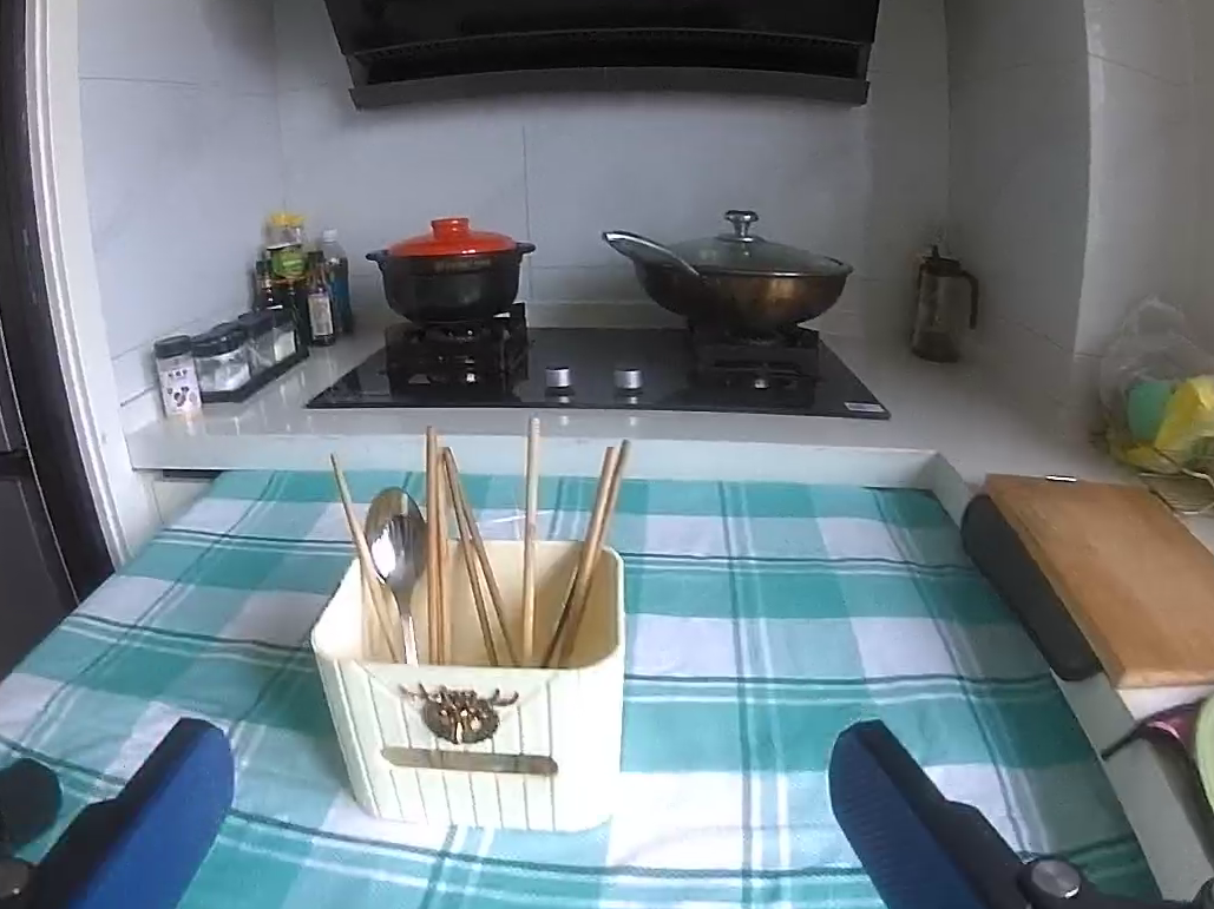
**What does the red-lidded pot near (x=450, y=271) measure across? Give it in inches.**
The red-lidded pot near (x=450, y=271): about 8.2 in.

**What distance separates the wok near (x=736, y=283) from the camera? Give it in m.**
Estimated at 0.859 m.

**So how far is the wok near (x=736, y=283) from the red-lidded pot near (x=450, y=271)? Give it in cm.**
They're about 39.4 cm apart.

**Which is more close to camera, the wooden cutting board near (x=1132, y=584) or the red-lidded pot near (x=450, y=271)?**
That's the wooden cutting board.

